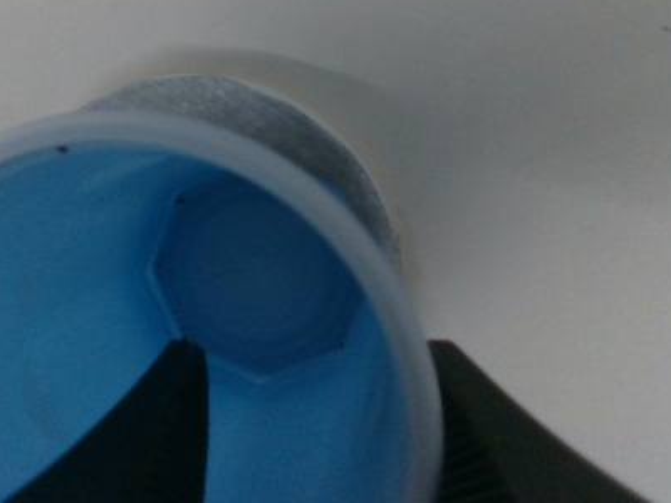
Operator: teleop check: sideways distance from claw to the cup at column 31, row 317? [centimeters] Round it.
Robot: Approximately 5 centimeters to the left.
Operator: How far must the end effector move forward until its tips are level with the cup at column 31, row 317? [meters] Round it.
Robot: That'd be 0.02 meters.
